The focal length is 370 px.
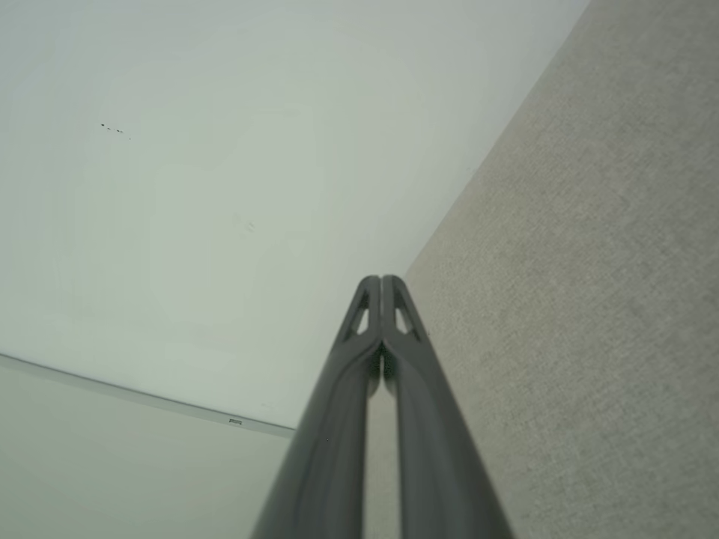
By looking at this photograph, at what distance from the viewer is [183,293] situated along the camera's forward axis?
0.822 metres

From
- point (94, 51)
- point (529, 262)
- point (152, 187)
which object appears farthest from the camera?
point (152, 187)

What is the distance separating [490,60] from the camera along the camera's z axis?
49.0 cm

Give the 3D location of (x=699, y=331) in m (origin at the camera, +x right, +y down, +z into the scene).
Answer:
(0.136, 0.025, 0.135)

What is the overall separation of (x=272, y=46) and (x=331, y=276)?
1.364ft

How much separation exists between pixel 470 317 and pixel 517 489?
12.7 centimetres

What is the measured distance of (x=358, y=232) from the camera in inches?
27.02

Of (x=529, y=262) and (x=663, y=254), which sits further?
(x=529, y=262)

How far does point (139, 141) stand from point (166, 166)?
0.175 feet

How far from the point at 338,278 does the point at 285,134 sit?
11.93 inches

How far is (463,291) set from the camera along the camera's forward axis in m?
0.318

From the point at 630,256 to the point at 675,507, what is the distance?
4.29 inches

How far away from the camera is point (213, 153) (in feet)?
1.995

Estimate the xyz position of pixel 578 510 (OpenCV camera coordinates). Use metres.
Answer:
(0.101, 0.112, 0.160)

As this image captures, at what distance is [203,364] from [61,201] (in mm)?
503

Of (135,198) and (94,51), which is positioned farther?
(135,198)

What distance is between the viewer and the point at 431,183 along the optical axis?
2.007 ft

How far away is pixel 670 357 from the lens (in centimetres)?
14.2

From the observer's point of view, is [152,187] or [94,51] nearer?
[94,51]

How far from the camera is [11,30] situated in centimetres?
49.5

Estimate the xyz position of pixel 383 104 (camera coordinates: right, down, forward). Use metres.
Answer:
(0.037, -0.248, 0.542)

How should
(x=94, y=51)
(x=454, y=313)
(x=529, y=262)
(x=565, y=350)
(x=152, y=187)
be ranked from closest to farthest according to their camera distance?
(x=565, y=350), (x=529, y=262), (x=454, y=313), (x=94, y=51), (x=152, y=187)

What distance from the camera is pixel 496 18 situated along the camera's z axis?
460 millimetres
